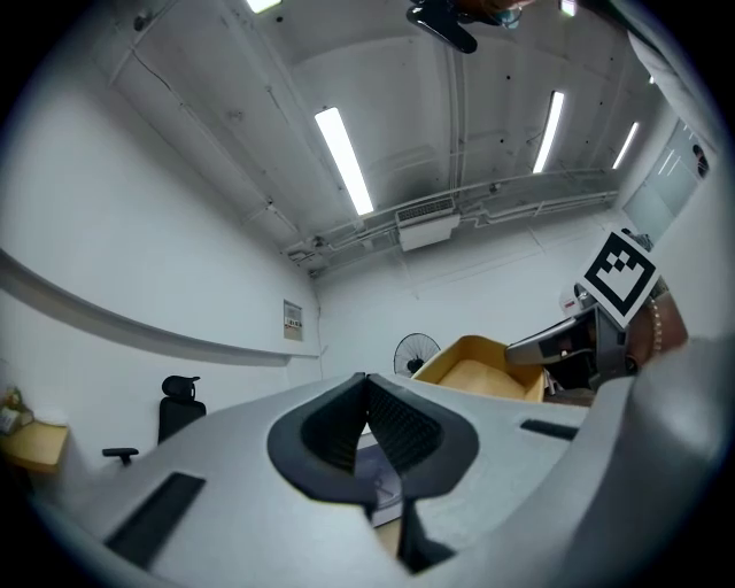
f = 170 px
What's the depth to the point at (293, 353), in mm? 2171 millimeters
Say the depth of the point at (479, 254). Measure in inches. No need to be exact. 107 inches
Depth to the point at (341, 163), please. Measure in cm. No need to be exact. 140 centimeters
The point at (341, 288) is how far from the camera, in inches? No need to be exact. 125 inches
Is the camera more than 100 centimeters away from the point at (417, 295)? Yes
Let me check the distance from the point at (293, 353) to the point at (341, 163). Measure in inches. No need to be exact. 91 inches
